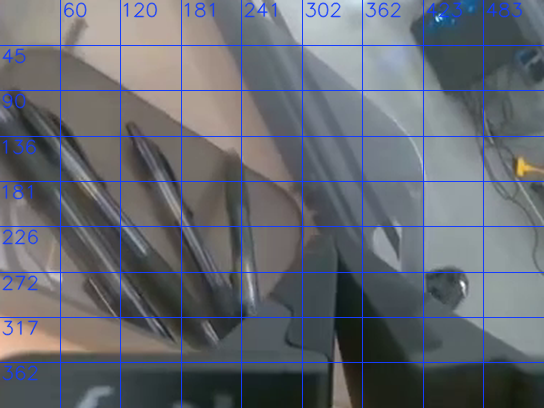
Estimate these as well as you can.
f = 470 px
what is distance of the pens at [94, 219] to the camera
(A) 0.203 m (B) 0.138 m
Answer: (A)
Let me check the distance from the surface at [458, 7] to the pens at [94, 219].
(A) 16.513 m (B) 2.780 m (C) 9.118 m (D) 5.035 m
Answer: (B)
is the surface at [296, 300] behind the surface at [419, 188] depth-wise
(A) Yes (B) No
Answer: (B)
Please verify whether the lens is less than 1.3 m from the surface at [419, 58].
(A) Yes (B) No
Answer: (B)
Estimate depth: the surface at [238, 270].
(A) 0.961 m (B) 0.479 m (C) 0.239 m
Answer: (C)
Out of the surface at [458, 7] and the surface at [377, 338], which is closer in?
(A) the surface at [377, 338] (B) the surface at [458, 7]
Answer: (A)
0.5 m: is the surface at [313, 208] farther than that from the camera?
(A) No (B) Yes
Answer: (A)
